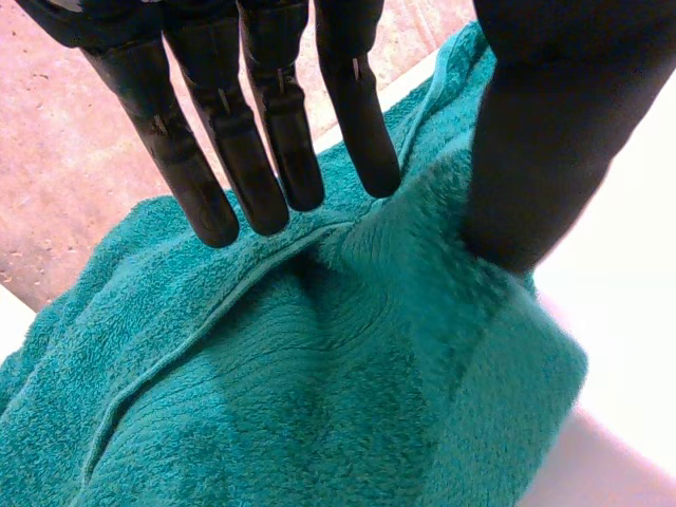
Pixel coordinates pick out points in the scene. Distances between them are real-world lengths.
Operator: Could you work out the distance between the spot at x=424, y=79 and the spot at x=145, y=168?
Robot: 31.6 cm.
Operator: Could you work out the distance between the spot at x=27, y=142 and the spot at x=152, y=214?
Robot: 22.6 cm.
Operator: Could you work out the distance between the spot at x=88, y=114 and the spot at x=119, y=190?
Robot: 7.9 cm.
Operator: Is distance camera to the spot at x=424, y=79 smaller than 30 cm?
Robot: No.
